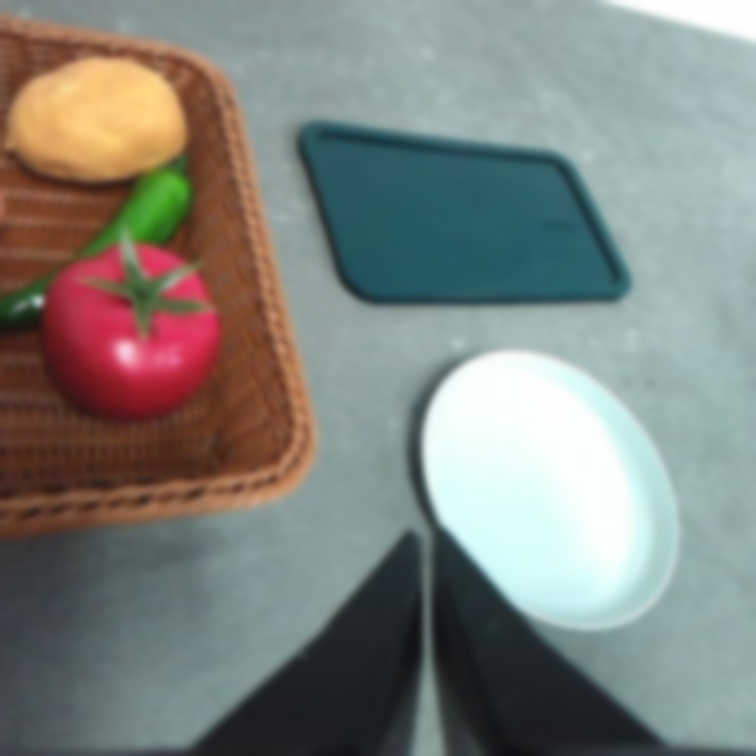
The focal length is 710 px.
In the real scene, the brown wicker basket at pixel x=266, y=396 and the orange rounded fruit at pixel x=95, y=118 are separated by 17 centimeters, point to point.
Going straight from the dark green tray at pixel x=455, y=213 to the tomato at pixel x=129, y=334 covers 32 centimeters.
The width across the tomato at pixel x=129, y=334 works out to 8 centimeters.
